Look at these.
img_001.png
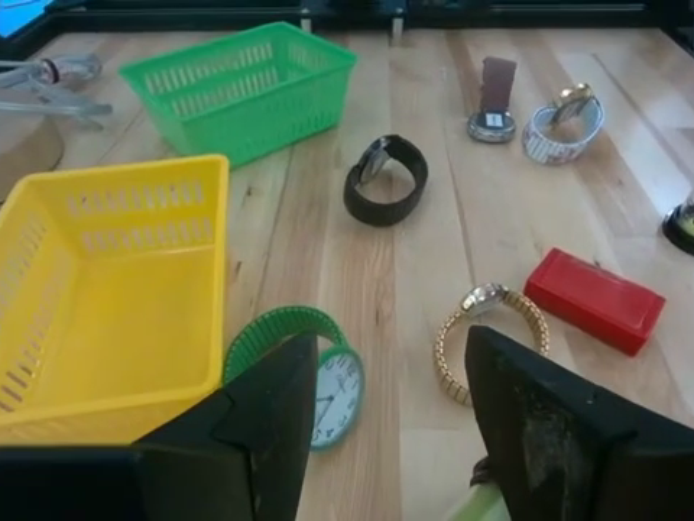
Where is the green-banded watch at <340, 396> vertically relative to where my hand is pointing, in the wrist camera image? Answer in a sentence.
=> That's 6.4 cm down, gripper frame.
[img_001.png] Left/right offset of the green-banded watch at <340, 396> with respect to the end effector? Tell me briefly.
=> Maybe 1.6 cm to the left.
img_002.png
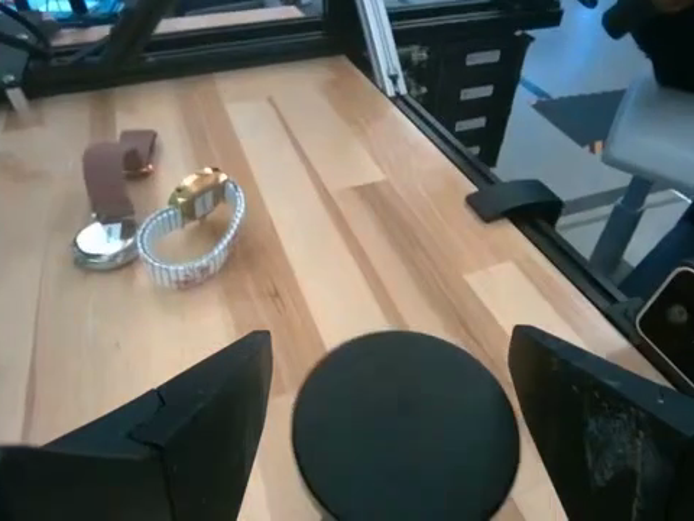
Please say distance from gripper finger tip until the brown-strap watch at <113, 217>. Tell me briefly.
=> Around 23.1 cm to the brown-strap watch at <113, 217>.
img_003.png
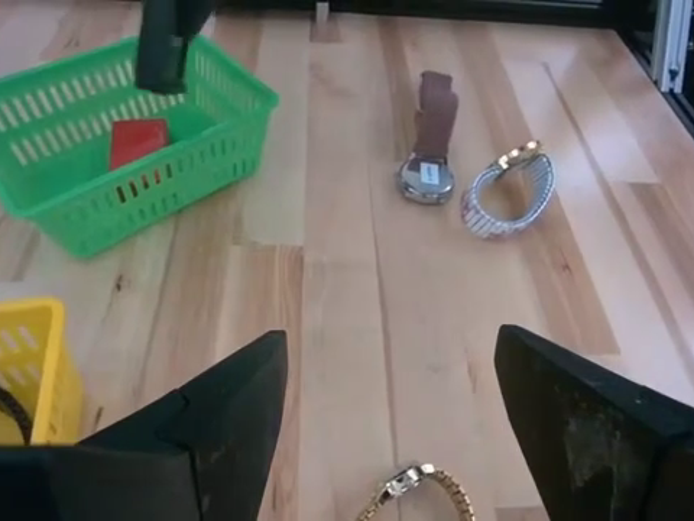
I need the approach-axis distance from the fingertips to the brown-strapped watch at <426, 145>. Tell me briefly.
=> Still 23.4 cm.
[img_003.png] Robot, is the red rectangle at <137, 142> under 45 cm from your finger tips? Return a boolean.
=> True
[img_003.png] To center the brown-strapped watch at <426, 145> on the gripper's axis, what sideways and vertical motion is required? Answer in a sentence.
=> I'd say 3.9 cm to the right and 2.3 cm up.
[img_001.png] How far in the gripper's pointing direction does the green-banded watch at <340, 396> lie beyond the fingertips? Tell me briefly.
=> Approx. 6.9 cm.
